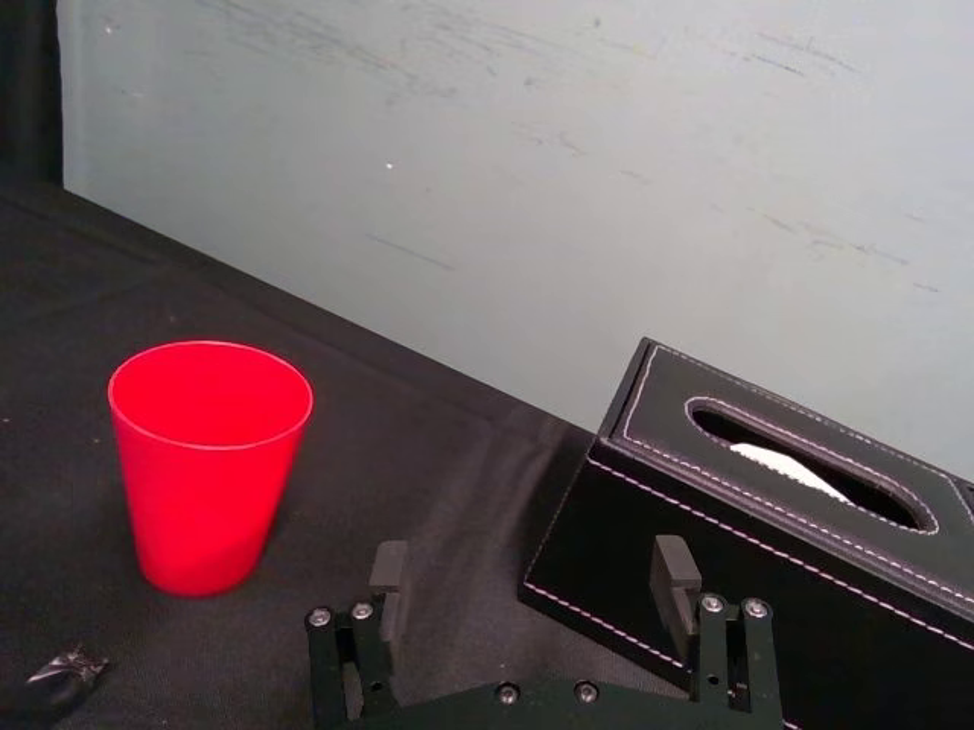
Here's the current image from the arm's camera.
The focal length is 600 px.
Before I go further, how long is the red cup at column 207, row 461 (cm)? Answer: about 9.4 centimetres
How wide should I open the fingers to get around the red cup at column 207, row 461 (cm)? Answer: about 5.6 centimetres
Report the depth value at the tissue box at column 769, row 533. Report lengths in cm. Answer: about 21.9 centimetres
